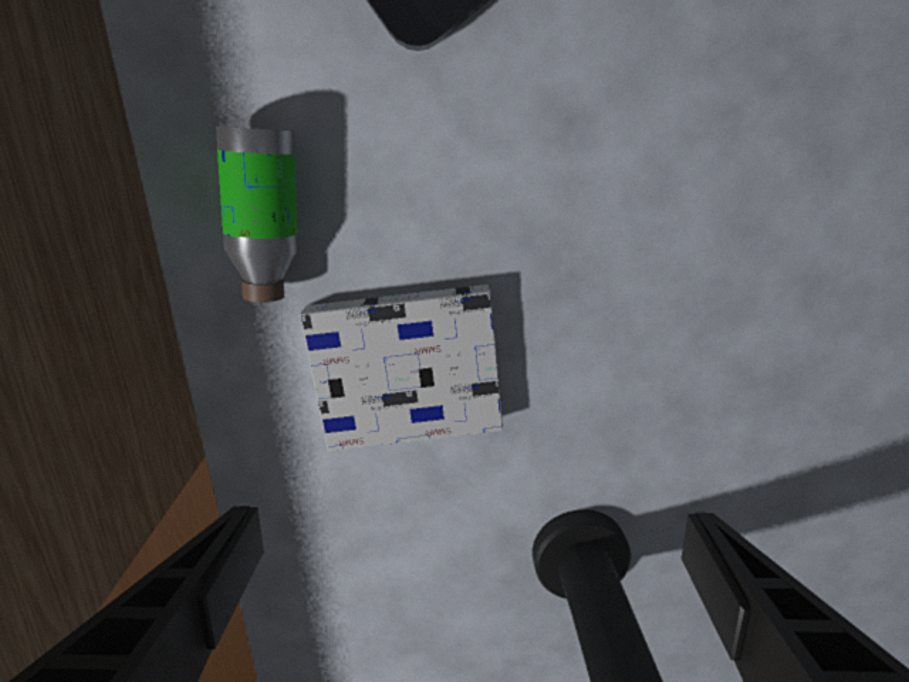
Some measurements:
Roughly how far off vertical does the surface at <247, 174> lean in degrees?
90 deg
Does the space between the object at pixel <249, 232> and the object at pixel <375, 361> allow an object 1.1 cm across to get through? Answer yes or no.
yes
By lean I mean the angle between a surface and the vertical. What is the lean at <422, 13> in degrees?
90 deg
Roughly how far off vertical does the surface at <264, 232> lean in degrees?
69 deg
